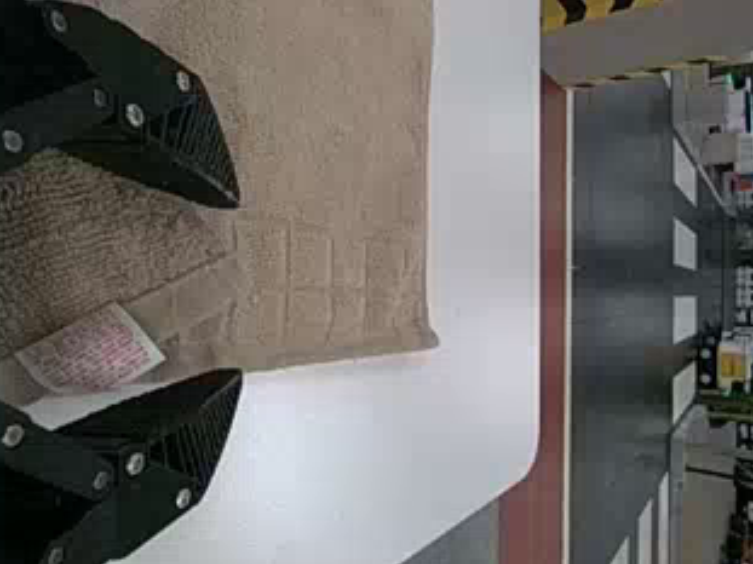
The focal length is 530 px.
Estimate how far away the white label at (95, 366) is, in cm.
19.1
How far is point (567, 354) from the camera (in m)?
3.076
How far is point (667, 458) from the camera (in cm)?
563.8
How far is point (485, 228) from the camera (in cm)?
43.7
